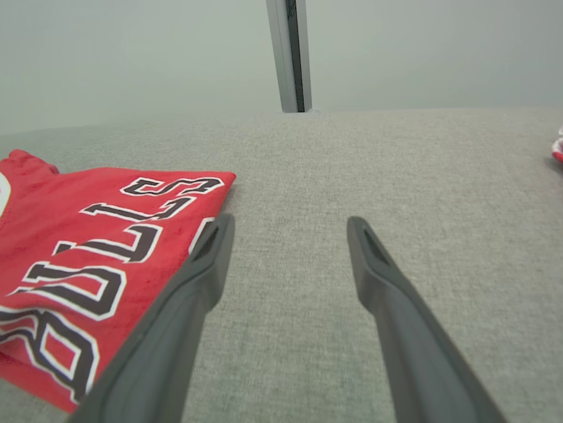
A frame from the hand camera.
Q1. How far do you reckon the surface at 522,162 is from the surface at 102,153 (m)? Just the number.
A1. 0.430

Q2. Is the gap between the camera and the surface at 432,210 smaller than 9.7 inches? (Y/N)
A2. Y

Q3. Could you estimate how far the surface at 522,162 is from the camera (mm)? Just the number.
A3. 217

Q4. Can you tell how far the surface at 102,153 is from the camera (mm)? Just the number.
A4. 351

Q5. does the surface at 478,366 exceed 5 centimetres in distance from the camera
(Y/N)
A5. Y

